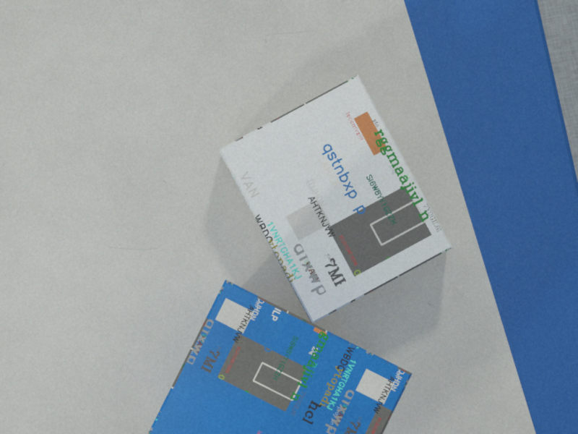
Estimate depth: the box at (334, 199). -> around 72.5 cm
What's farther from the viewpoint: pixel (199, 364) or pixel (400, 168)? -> pixel (400, 168)
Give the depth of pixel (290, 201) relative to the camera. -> around 72.5 cm
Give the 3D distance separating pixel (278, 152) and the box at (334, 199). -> around 3.2 cm
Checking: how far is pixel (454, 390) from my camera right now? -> around 74.6 cm
